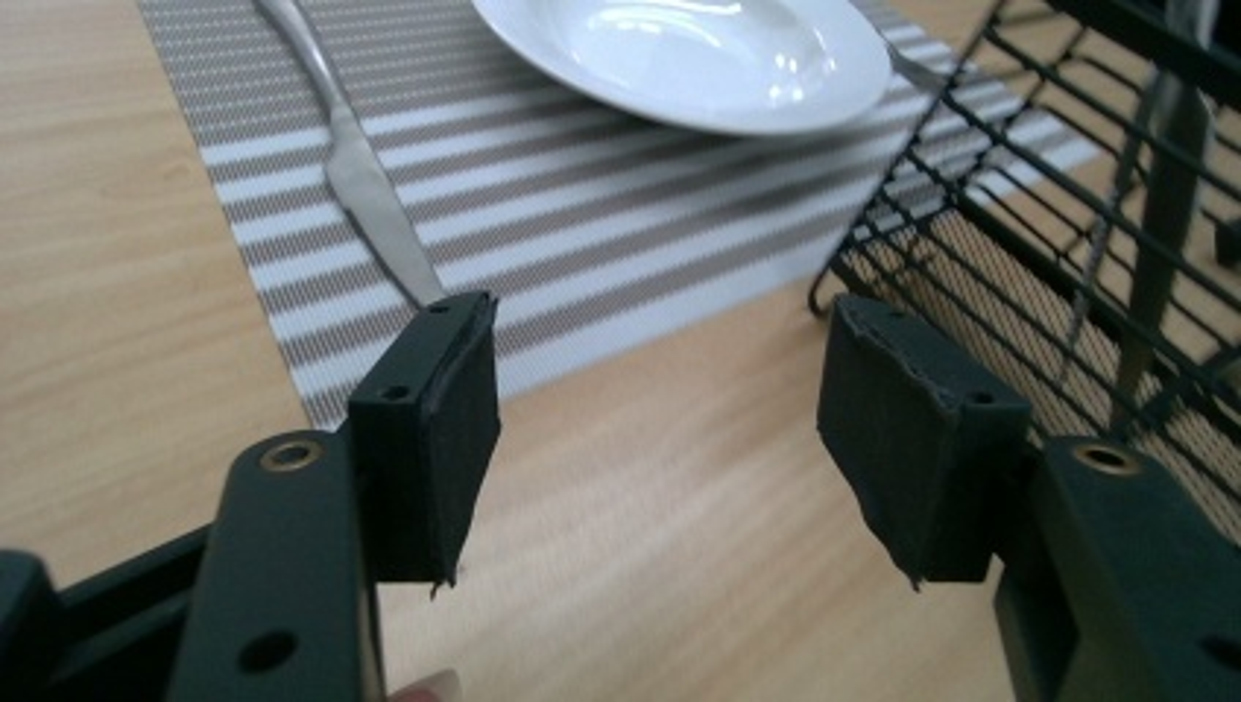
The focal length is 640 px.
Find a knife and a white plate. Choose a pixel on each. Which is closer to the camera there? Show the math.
Knife: pixel (358, 182), depth: about 24.1 cm
White plate: pixel (730, 65), depth: about 33.7 cm
Depths: 24.1 < 33.7
Answer: knife
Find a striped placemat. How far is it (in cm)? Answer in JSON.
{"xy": [621, 220], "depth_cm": 25.6}
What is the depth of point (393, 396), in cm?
7.6
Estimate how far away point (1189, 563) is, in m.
0.06
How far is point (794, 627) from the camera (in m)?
0.17
